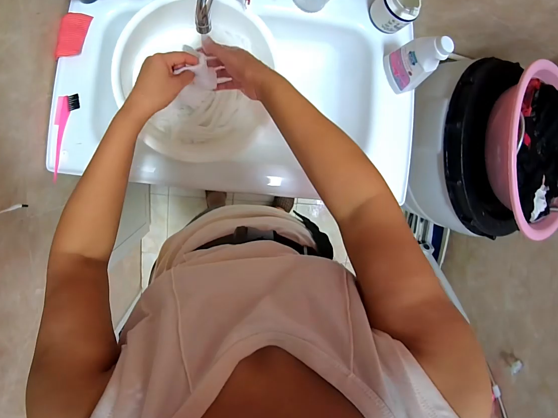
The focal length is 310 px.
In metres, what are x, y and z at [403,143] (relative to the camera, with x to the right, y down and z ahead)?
(0.279, -0.133, 0.632)

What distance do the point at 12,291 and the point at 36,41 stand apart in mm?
526

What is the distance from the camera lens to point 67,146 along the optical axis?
1.771 feet

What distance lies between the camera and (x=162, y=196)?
137.5 centimetres

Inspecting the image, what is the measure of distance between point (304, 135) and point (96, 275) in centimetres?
32.0

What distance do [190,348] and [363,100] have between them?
598mm

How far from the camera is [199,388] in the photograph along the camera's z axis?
0.21m

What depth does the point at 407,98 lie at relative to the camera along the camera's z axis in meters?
0.61

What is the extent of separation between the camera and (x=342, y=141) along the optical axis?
38.0 cm

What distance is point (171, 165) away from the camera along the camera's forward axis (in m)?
0.59

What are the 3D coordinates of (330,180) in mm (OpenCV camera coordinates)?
(64, -35, 378)

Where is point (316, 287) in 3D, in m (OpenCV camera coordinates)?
(0.041, 0.084, 0.318)

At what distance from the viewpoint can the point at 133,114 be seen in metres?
0.36

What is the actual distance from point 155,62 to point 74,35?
0.33m

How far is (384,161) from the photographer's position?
649mm

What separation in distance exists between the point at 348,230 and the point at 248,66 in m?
0.27

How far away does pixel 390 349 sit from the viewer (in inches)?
8.80

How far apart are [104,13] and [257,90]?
16.99 inches
